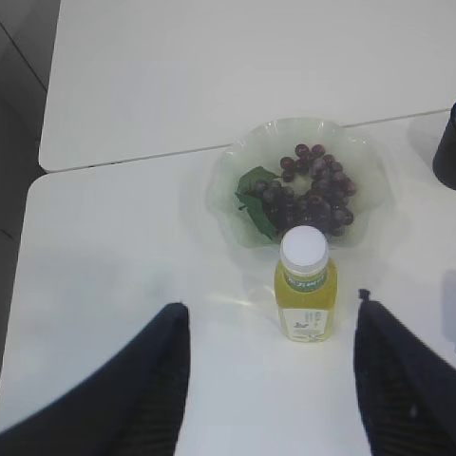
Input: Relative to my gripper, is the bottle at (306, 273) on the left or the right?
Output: Horizontally, the bottle at (306, 273) is offset from the gripper to the right.
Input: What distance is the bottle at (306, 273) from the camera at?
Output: As far as I can tell, the bottle at (306, 273) is 39.0 centimeters from the camera.
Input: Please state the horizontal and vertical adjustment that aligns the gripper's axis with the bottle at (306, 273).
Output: To center the bottle at (306, 273) on the tool axis, the gripper moves 3.2 centimeters to the right and 11.5 centimeters down.
